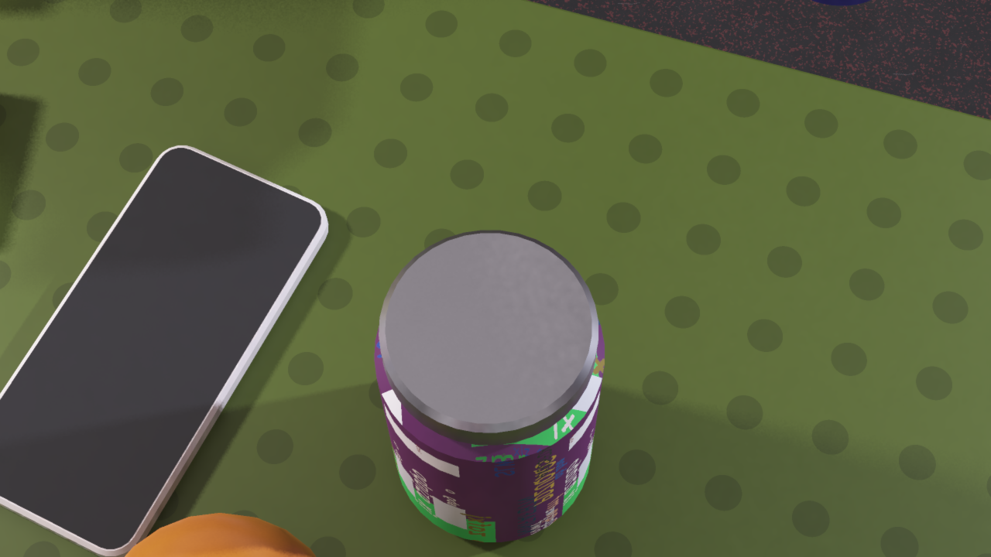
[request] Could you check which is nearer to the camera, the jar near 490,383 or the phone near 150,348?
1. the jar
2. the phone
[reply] 1. the jar
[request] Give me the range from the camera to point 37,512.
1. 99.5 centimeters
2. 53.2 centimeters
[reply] 2. 53.2 centimeters
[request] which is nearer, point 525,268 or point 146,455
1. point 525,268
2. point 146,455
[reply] 1. point 525,268
